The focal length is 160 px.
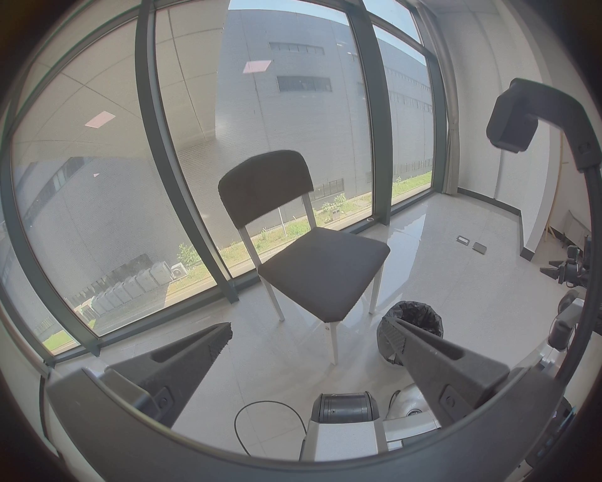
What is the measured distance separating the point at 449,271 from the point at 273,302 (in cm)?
116.4

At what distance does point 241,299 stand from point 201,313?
12.02 inches

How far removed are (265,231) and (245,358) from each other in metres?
0.79

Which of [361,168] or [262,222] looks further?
[361,168]

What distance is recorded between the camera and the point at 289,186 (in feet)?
2.03

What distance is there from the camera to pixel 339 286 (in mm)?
444

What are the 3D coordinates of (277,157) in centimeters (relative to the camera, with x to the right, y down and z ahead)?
(-9.0, -31.3, 55.9)

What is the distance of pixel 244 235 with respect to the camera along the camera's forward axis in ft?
1.84

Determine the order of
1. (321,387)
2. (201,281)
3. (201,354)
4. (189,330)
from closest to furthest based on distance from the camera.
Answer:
(201,354) → (321,387) → (189,330) → (201,281)

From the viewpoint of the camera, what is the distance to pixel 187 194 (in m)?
0.70

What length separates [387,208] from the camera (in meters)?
1.39

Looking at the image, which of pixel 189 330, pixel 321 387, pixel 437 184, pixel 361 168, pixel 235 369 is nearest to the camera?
pixel 321 387

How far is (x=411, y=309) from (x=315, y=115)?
1220 millimetres

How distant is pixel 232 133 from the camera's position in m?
0.75

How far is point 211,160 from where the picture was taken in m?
0.77

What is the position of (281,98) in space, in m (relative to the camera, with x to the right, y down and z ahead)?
(-0.117, -0.863, 0.775)

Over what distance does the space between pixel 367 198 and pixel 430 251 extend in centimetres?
73.6

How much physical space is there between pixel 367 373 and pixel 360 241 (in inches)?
22.35

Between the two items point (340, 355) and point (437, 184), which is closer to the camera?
point (340, 355)

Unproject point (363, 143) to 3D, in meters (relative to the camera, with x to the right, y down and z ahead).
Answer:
(0.527, -0.830, 1.183)

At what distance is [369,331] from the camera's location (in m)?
0.71

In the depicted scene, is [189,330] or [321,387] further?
[189,330]

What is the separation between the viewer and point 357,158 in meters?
1.22
